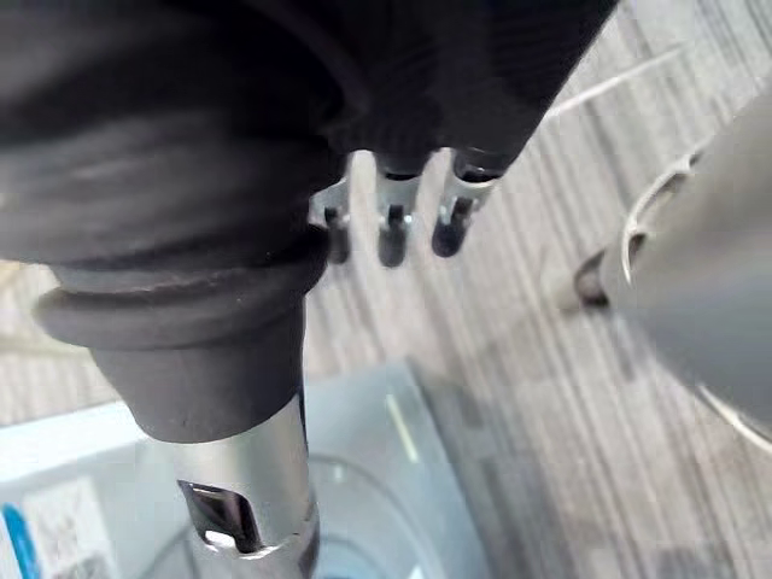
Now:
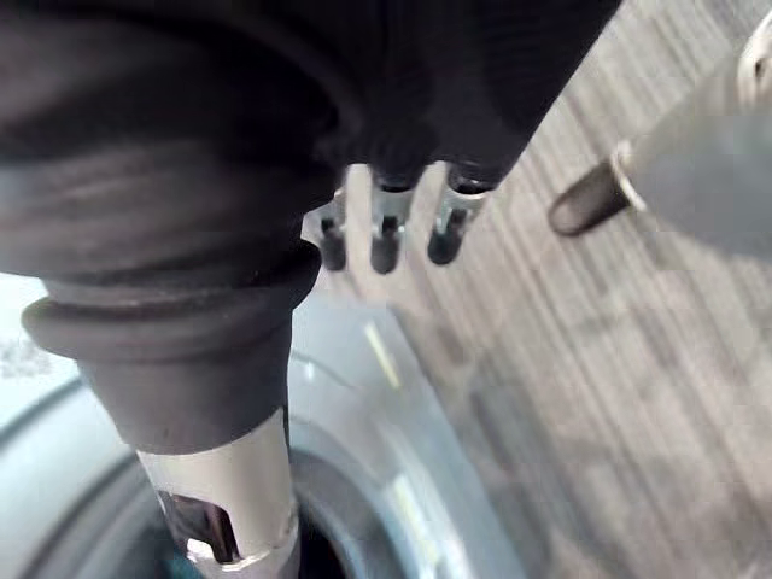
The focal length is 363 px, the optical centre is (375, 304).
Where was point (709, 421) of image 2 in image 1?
[715, 521]
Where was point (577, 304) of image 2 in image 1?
[600, 389]
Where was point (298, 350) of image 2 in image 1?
[327, 448]
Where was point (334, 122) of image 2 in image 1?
on the gripper
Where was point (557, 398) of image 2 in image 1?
[569, 477]
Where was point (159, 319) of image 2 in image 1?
on the gripper
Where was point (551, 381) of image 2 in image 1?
[565, 460]
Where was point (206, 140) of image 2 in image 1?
on the gripper
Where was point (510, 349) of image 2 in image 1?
[527, 421]
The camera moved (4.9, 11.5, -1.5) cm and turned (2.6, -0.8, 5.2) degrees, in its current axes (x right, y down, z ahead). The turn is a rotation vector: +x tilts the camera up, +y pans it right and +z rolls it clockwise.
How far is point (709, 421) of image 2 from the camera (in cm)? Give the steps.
In image 1: (715, 521)
Lens distortion: too large to triangulate
Depth by eye ≈ 46.8 cm
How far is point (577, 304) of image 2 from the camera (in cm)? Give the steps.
In image 1: (600, 389)
Lens distortion: small
Without the rotation = (600, 389) rotated by (-2.6, 0.8, -5.2) degrees = (617, 386)
Disparity in y = 386 - 304 = 82 px
Pixels from centre = 386 - 304 = 82 px
Depth = (focal length · move down - pixels from centre · move ahead) / disparity = (363 · 11.5 - 82 · (-1.5)) / 82 = (4174.5 - (-123)) / 82 = 4297.5 / 82 = 52.4 cm
